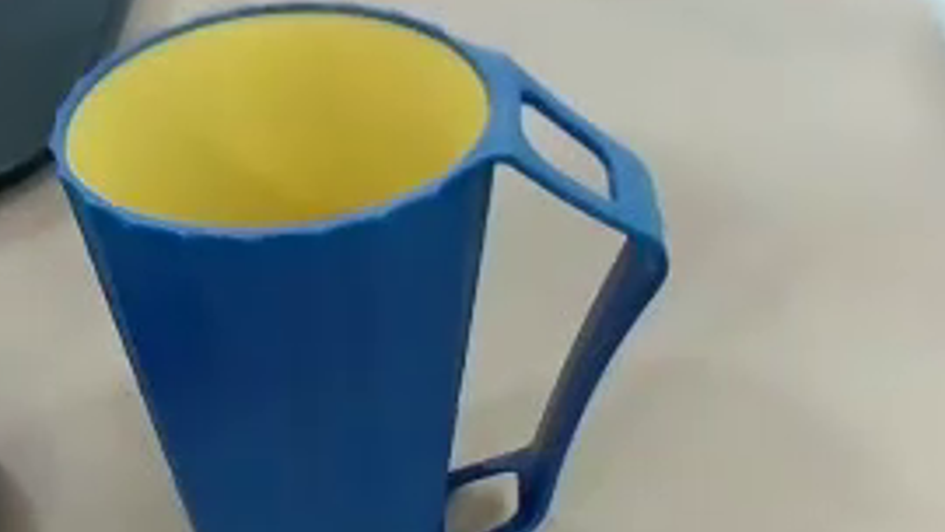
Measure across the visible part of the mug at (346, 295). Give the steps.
Real size ≈ 10.1 cm
Edges: (136, 375), (653, 179)
Size in pixels = √((653 − 136)² + (375 − 179)²) = 553 px
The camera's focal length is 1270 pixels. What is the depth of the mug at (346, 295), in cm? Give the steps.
Depth = focal length × real size / size in pixels = 1270 × 10.1 / 553 = 23.2 cm
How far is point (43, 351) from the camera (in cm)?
35.4
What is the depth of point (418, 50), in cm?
22.3
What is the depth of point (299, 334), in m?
0.21
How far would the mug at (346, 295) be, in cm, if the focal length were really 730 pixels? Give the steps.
Depth = focal length × real size / size in pixels = 730 × 10.1 / 553 = 13.3 cm
